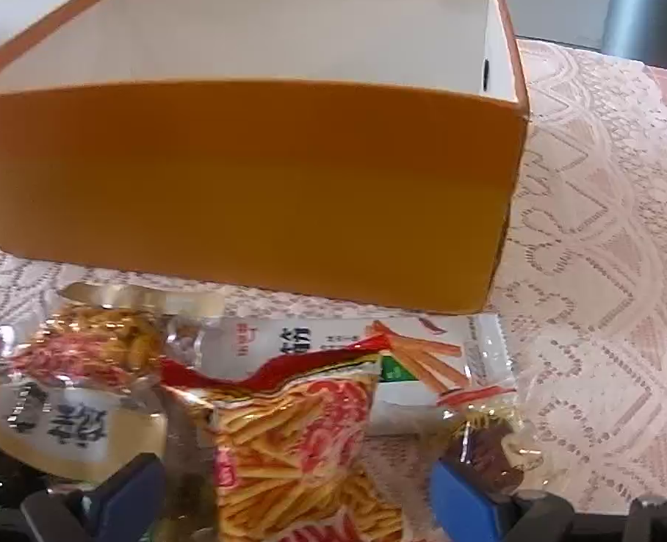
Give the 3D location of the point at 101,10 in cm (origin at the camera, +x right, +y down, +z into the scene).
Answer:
(-17.7, -21.1, 37.2)

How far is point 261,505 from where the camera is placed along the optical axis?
159mm

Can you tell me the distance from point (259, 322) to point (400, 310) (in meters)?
0.07

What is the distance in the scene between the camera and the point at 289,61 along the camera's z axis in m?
0.41

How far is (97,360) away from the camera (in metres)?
0.19

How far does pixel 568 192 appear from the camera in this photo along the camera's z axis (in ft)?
1.13

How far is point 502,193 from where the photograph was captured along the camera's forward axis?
0.692 ft

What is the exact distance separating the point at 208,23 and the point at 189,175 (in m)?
0.22

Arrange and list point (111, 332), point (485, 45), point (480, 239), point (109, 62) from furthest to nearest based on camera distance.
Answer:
point (109, 62) → point (485, 45) → point (480, 239) → point (111, 332)

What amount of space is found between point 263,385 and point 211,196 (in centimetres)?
9.7

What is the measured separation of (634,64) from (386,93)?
0.48 metres

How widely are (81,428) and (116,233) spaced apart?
0.405ft

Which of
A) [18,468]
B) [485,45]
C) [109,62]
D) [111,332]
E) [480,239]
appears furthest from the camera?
[109,62]

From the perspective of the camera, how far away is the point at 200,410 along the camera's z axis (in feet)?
0.59

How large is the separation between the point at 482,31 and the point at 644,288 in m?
0.21

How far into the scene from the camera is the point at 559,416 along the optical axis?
22.9cm

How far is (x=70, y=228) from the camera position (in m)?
0.28

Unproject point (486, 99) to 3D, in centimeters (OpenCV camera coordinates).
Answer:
(5.5, -6.2, 18.7)

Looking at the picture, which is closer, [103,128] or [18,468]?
[18,468]

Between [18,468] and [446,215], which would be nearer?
[18,468]

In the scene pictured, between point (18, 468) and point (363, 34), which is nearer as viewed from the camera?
point (18, 468)

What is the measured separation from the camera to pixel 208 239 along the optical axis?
26.3 centimetres

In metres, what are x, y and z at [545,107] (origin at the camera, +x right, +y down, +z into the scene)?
(0.177, -0.139, 0.424)
